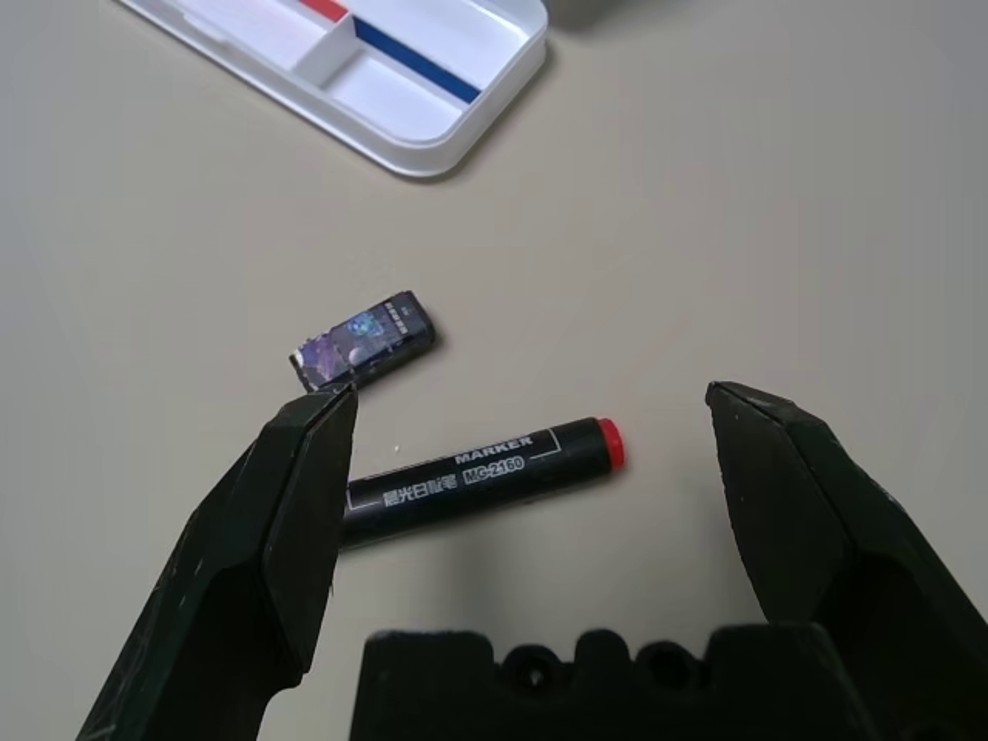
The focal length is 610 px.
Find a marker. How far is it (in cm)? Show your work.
Pixel: (479, 479)
Opposite edges: (470, 451), (486, 509)
Apparent size = √((486 - 470)² + (509 - 451)²) = 60 px
True size ≈ 1.6 cm
Depth = focal length × true size / apparent size = 610 × 1.6 / 60 = 16.3 cm
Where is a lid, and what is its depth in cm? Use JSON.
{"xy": [406, 81], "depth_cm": 21.3}
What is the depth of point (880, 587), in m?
0.073
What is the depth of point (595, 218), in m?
0.200
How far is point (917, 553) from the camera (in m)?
0.072
